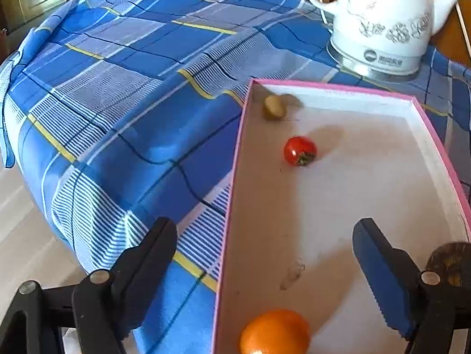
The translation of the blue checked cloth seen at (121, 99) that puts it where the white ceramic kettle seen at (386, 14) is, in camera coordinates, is 33.0 centimetres right, 11.1 centimetres up and 0.2 centimetres back.
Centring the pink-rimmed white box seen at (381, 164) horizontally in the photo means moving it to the left.
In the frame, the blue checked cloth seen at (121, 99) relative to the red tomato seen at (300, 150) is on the left.
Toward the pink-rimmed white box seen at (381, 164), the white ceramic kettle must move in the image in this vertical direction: down.
